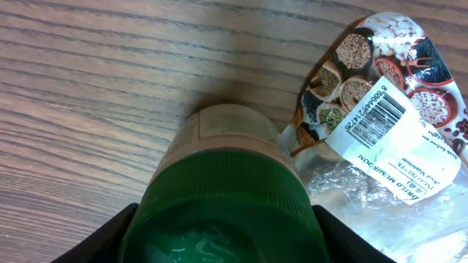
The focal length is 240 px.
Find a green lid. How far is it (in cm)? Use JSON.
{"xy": [224, 212], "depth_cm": 6.8}
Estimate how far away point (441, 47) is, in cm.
12.5
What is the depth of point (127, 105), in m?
0.139
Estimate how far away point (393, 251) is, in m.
0.158
